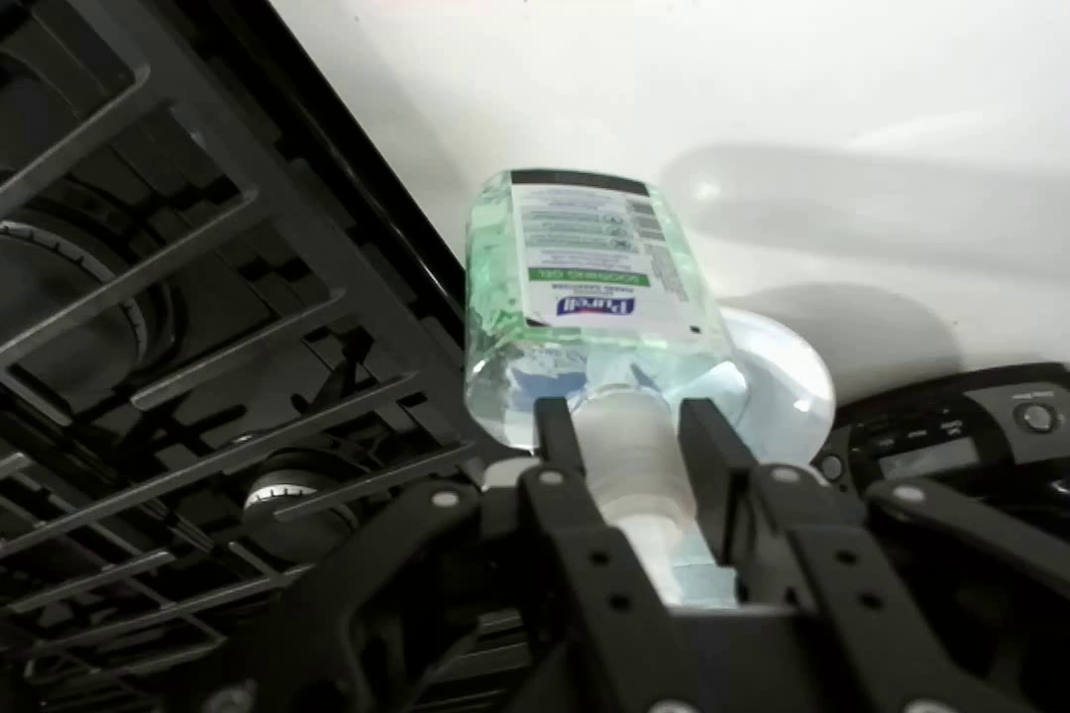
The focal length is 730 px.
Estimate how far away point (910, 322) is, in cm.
32.2
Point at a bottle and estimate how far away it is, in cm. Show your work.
Pixel: (594, 325)
Edges: (466, 384), (746, 386)
Apparent size = sqrt((746 - 466)^2 + (386 - 384)^2) = 280 px
True size ≈ 7.1 cm
Depth = focal length * true size / apparent size = 730 * 7.1 / 280 = 18.5 cm
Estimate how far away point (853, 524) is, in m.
0.11
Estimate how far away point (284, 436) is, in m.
0.37
